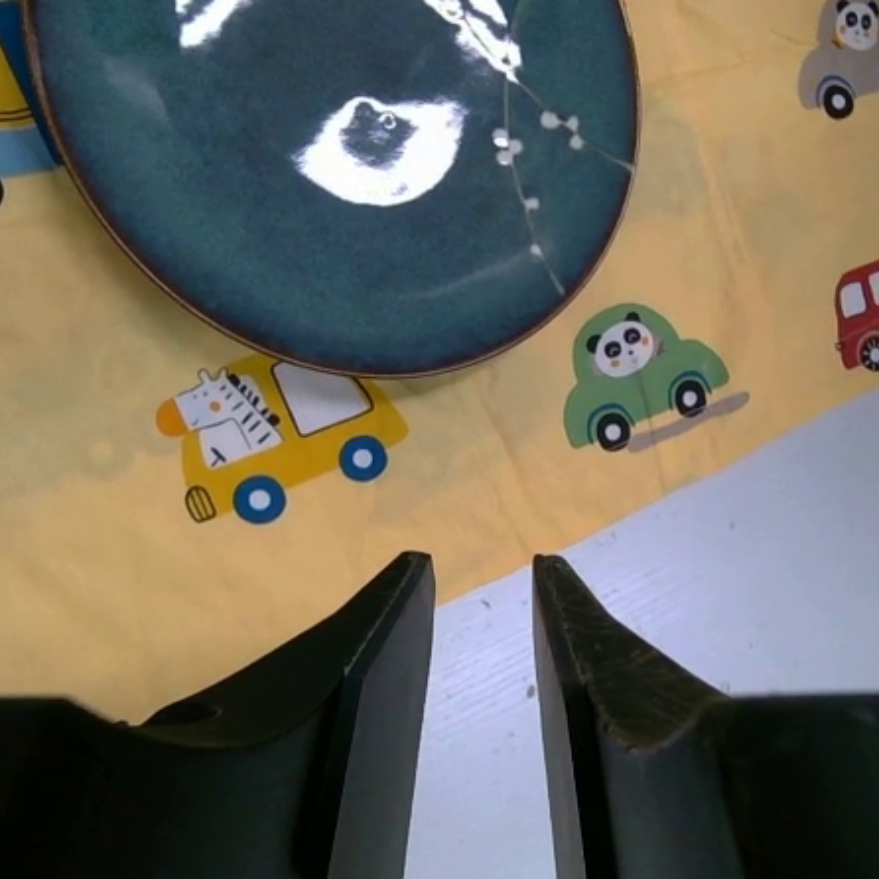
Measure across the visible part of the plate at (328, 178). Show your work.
Physical size ≈ 19.6 cm
Edges: (81, 188), (627, 188)
Size in pixels = 627 - 81 = 546 px
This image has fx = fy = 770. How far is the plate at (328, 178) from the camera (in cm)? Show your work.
Distance = focal length * physical size / size in pixels = 770 * 19.6 / 546 = 27.6 cm
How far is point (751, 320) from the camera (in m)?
0.372
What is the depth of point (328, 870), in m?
0.069
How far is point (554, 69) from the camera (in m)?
0.305
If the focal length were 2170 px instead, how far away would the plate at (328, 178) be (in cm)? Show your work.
Distance = focal length * physical size / size in pixels = 2170 * 19.6 / 546 = 77.9 cm
